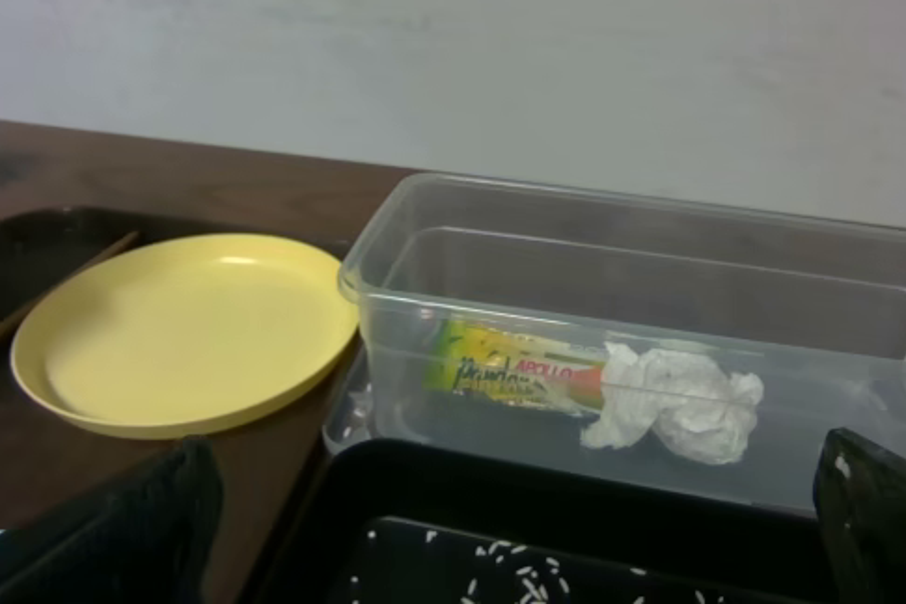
What's the remaining forward stroke to the white tissue near <670, 392>? Answer: Something like 0.141 m.
What's the remaining forward stroke to the yellow plate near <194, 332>? Answer: About 0.242 m along the axis.
Should the end effector go left or right so it's aligned with the yellow plate? Answer: The yellow plate? left.
Which way is the white tissue near <670, 392>, left or right of the gripper jaws? Answer: Right, judging by the image.
